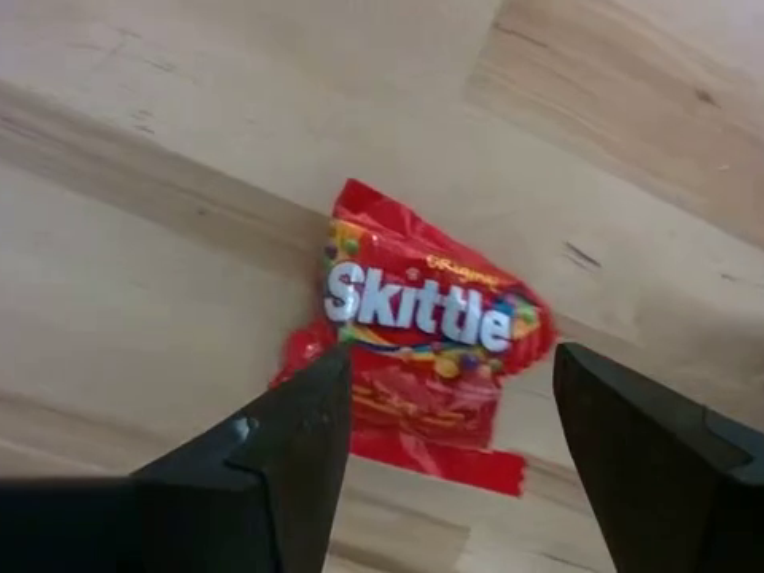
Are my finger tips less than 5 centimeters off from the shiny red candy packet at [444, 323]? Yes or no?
yes

